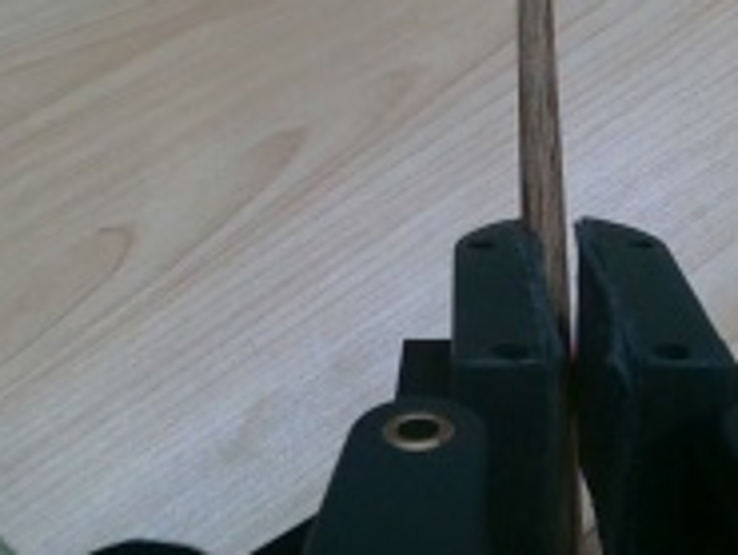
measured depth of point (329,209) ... 22.0 cm.
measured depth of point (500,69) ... 23.8 cm.
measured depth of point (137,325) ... 20.9 cm.
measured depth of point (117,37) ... 25.4 cm.
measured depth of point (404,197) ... 22.0 cm.
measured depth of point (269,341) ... 20.4 cm.
